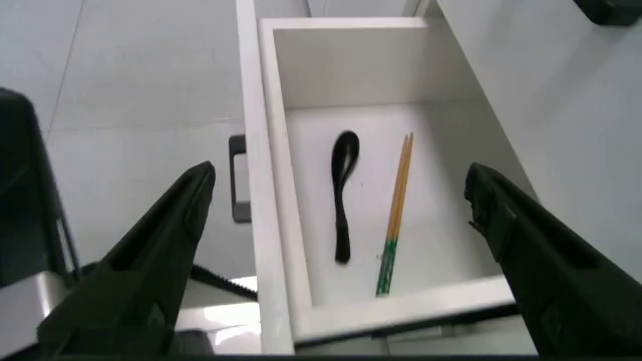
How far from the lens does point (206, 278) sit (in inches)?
20.66

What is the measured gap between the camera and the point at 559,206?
218 mm

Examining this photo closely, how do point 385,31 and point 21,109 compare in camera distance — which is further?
point 385,31

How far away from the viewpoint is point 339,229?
0.376 meters

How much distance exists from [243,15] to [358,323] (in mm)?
273

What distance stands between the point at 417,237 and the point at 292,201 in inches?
7.34

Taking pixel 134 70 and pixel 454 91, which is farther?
pixel 134 70

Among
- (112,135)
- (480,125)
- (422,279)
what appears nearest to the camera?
(422,279)

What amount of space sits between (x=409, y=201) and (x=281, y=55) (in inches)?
9.17

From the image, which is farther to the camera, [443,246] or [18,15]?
[18,15]

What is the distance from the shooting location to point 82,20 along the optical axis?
1008 mm

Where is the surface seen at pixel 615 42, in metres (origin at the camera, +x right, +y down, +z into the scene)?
(0.162, -0.077, 0.176)

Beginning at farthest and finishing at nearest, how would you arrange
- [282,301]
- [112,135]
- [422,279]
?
[112,135]
[422,279]
[282,301]

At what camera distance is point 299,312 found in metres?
0.228

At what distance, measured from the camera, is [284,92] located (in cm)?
42.9

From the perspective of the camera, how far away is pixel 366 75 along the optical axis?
429 millimetres

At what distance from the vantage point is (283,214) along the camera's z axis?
25.8cm

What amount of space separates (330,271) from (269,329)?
0.175 m

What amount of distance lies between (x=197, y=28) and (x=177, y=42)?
0.077m

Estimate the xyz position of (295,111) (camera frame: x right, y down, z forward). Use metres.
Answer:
(-0.032, -0.099, 0.459)

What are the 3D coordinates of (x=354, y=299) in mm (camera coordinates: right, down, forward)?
(39, 125, 349)

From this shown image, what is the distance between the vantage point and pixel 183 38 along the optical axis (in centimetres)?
97.9

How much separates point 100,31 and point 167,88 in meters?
0.328
